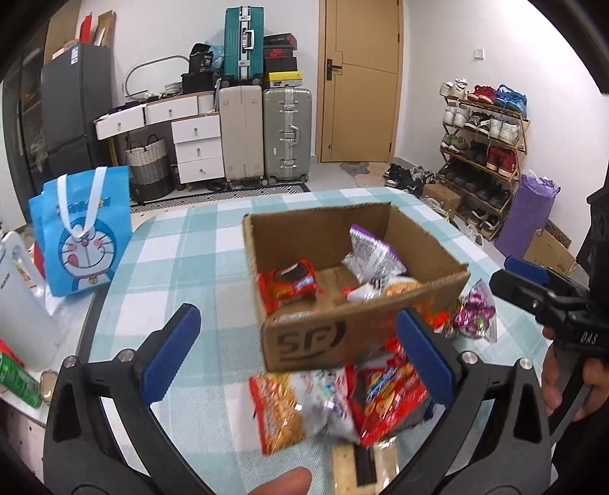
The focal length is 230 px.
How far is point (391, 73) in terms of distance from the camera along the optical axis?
186.7 cm

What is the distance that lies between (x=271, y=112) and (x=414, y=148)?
155.9cm

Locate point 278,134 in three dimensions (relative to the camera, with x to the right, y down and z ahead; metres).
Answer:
(-0.139, -0.733, 1.553)

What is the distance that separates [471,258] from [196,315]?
464mm

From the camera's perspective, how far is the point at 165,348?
0.226ft

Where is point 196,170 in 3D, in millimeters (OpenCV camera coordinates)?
(-741, -500, 1562)

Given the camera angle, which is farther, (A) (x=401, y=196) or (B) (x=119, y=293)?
(A) (x=401, y=196)

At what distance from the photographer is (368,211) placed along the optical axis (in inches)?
11.53

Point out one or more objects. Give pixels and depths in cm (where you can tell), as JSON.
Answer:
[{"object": "noodle-print packet", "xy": [282, 407], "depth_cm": 14.0}, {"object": "open cardboard box", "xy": [305, 343], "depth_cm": 16.1}, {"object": "red Oreo pack", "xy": [289, 286], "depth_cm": 26.9}, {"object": "red biscuit pack", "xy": [388, 400], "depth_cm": 13.0}, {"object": "wooden block", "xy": [365, 468]}, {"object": "purple-white packet", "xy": [371, 251], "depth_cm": 26.4}]

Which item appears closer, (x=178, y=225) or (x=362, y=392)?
(x=362, y=392)

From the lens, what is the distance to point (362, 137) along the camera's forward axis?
2236 millimetres

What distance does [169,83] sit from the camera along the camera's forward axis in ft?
4.591

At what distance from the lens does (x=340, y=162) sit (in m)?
2.329

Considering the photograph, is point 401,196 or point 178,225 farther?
point 401,196

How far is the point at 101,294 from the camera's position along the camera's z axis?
364 mm

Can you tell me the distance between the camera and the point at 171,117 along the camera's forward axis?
1281 mm

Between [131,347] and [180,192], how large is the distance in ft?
5.631

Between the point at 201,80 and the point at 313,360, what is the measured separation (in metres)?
1.741
